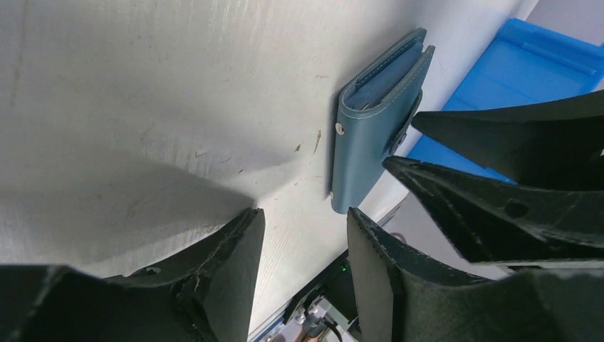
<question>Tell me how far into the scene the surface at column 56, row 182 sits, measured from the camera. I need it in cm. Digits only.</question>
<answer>7.0</answer>
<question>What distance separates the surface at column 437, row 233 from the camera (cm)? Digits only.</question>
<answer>69.1</answer>
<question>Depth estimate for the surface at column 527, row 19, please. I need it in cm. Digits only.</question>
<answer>49.9</answer>
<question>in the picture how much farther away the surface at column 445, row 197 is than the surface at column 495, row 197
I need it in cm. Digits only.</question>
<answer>3.0</answer>
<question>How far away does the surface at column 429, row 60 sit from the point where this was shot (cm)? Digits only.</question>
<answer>17.1</answer>
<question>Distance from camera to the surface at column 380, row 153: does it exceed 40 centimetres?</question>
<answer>no</answer>
